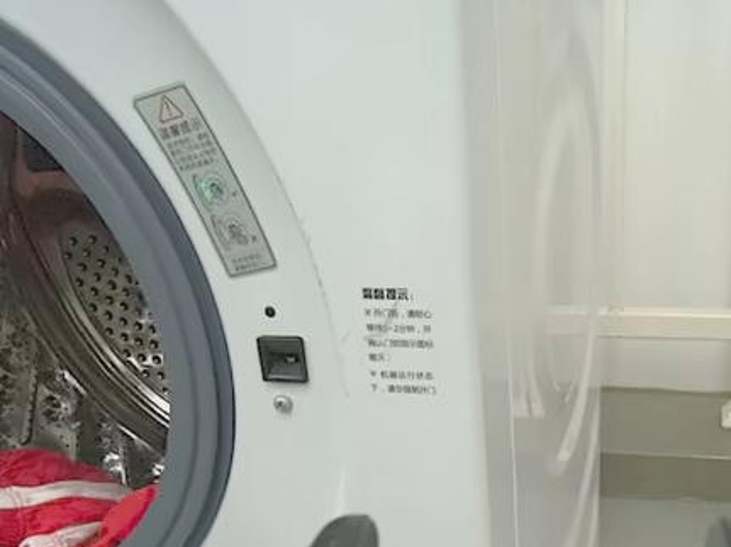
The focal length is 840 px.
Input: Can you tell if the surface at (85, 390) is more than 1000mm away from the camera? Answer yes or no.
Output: no
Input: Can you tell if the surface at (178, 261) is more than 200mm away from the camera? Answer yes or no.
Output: yes
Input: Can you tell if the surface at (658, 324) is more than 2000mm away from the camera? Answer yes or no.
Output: no
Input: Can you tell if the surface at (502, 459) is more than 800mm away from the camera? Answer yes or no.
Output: no
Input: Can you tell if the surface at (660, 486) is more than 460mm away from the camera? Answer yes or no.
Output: yes
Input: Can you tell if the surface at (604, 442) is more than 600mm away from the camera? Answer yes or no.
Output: yes
